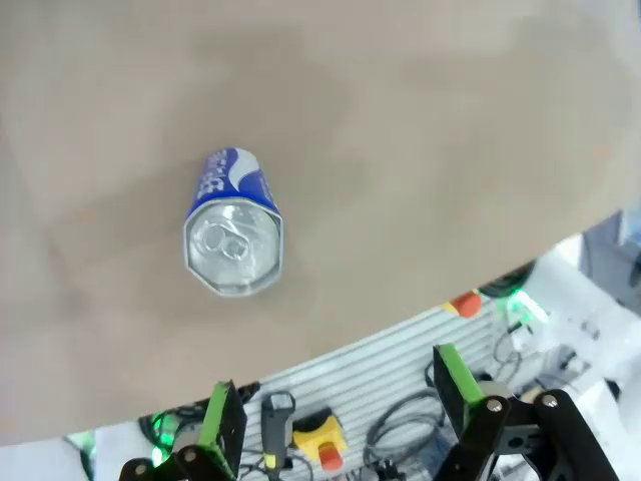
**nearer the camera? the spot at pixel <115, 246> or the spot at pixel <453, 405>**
The spot at pixel <453, 405>

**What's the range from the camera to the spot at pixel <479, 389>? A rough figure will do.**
10 cm

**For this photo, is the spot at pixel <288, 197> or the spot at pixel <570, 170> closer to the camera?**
The spot at pixel <288, 197>

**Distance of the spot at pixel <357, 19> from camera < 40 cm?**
Yes

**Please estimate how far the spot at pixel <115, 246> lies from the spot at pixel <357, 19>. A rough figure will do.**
27 cm

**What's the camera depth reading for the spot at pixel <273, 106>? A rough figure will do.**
26 cm

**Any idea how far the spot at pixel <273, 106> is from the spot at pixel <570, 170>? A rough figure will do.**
40 cm

